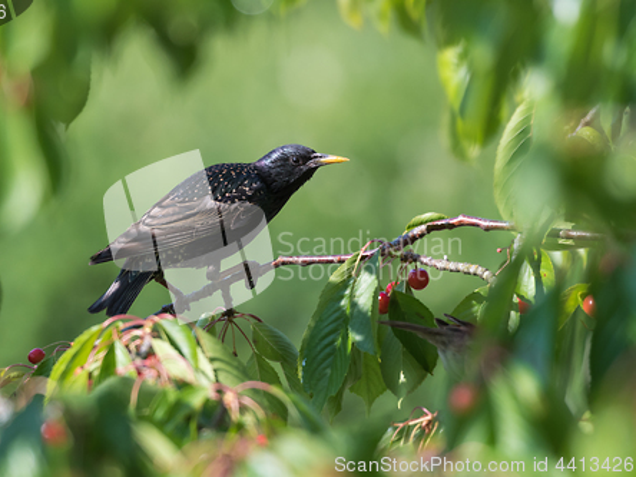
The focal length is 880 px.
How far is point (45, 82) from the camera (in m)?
0.364
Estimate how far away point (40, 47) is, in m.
0.364
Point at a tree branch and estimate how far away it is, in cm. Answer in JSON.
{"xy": [386, 248], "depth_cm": 60.3}
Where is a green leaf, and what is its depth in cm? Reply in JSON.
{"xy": [328, 337], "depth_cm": 56.0}
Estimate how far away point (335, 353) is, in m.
0.554
